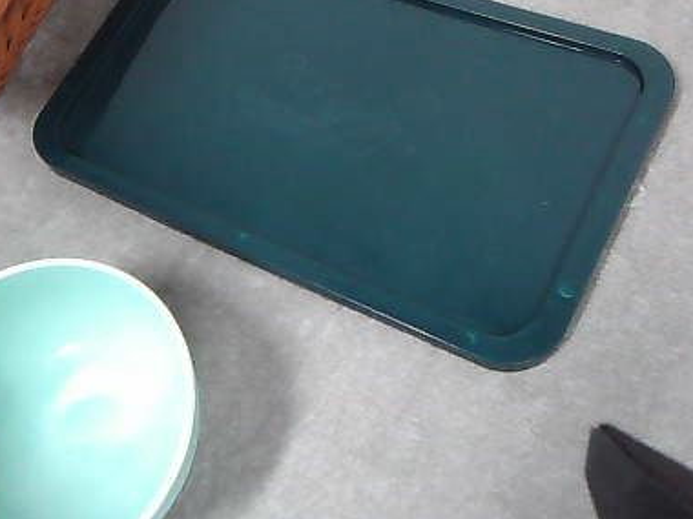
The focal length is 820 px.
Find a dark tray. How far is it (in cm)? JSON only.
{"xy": [362, 132], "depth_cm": 37.5}
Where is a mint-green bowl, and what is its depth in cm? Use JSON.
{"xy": [31, 423], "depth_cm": 34.4}
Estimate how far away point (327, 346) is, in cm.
34.0
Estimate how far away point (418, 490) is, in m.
0.311
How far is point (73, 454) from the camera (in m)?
0.339
